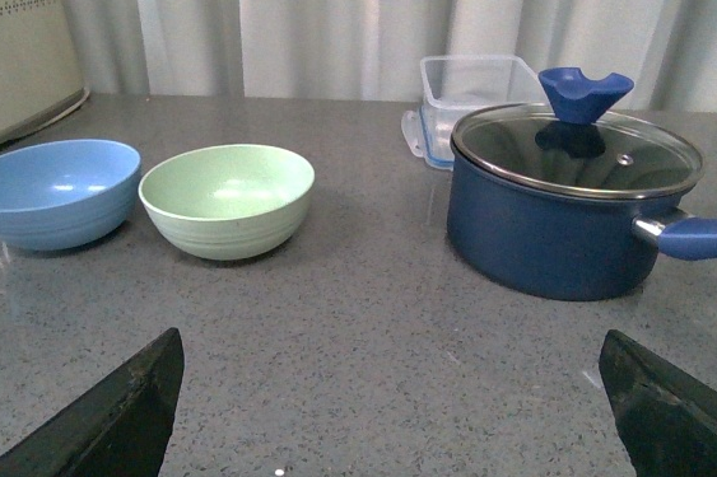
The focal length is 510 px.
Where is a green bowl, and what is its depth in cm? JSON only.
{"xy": [228, 202], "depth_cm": 45.0}
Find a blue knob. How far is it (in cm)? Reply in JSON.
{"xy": [578, 98], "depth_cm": 33.3}
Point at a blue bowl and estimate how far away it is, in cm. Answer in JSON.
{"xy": [47, 196], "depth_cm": 45.2}
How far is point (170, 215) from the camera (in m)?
0.342
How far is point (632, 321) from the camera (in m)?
0.335
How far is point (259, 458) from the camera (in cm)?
24.8
